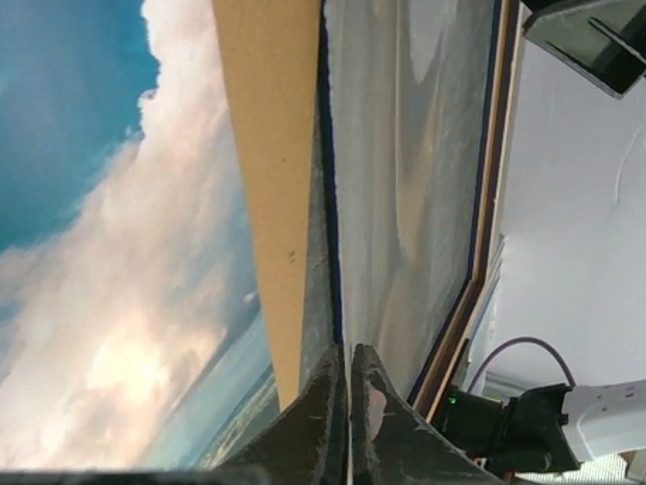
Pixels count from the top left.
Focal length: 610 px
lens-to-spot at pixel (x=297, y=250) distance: 26 centimetres
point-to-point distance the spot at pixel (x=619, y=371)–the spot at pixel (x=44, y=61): 95 centimetres
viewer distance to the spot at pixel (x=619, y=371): 90 centimetres
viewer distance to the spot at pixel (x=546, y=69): 72 centimetres
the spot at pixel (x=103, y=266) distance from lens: 16 centimetres
